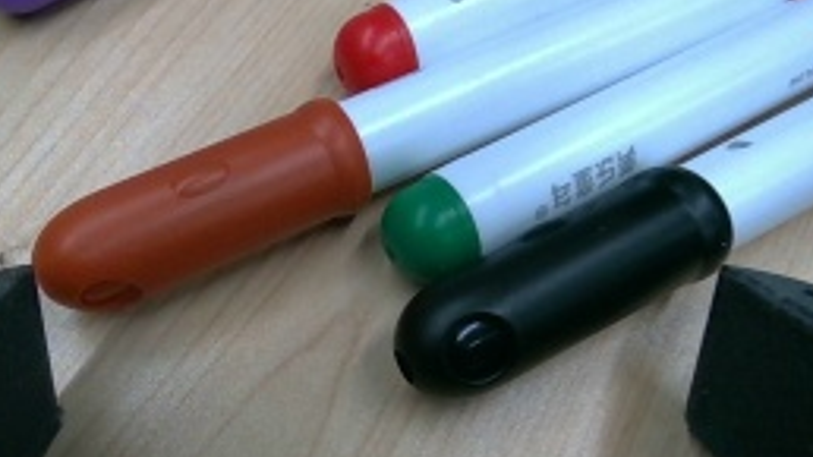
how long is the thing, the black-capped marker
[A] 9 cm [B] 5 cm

B

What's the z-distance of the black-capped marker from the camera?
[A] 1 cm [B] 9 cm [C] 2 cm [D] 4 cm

B

